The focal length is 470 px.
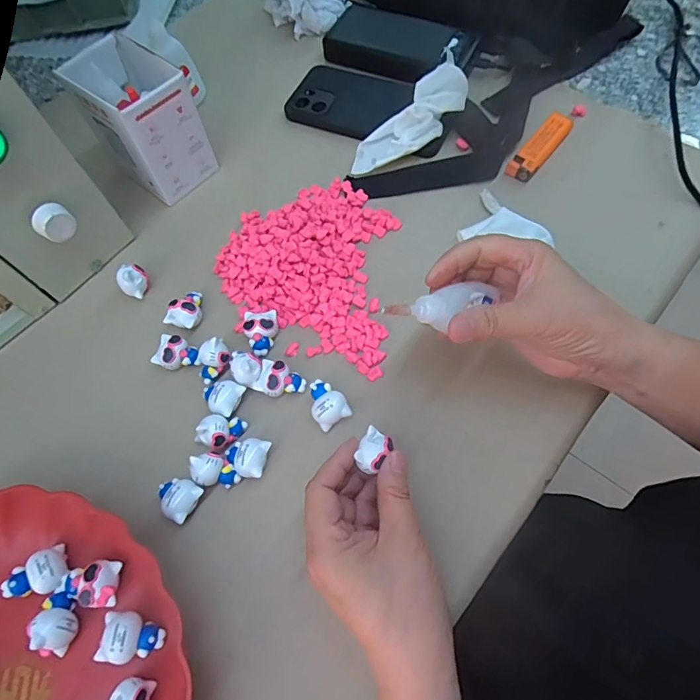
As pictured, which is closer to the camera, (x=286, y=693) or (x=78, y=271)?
(x=286, y=693)

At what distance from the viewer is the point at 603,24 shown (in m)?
0.48

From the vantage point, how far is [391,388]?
34.6 centimetres

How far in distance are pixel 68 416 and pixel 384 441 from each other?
247 millimetres

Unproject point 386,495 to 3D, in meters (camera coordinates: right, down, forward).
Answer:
(0.021, 0.083, 0.268)

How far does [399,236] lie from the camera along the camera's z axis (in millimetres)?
404

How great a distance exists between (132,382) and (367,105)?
1.106 feet

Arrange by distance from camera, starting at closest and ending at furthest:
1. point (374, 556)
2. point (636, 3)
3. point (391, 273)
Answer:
1. point (374, 556)
2. point (391, 273)
3. point (636, 3)

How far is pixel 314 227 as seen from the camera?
0.40 m

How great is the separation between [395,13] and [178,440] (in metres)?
0.49

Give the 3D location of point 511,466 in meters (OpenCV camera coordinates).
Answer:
(0.111, 0.079, 0.321)

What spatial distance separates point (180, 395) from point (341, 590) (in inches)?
7.78

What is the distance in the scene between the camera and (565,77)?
479 mm

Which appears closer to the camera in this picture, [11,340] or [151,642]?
[151,642]

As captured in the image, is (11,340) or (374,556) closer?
(374,556)

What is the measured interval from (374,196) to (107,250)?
0.24m

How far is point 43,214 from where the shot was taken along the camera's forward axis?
0.33 m

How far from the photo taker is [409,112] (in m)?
0.42

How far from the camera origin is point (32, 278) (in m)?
0.37

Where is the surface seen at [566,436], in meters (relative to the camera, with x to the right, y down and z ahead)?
(0.148, 0.059, 0.322)

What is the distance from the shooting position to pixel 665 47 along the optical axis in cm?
48.6

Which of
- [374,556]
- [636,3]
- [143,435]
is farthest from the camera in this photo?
[636,3]

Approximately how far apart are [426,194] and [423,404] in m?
0.20
